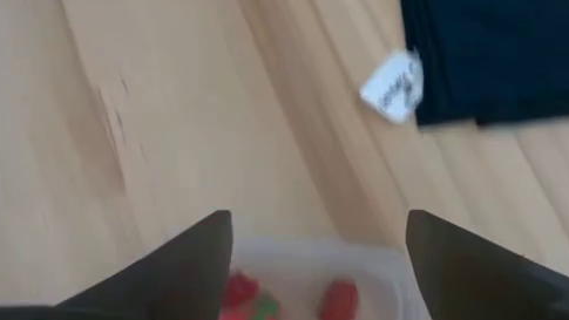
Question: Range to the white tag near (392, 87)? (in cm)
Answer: 26.0

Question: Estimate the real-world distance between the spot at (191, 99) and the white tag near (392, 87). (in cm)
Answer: 13.6

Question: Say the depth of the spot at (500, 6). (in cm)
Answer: 26.7

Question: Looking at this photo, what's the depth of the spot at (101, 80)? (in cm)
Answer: 25.1

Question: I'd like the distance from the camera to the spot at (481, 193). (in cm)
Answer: 25.1

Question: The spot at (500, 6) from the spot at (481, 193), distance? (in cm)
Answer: 13.6

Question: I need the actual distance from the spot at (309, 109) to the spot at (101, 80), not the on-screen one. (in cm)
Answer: 13.9

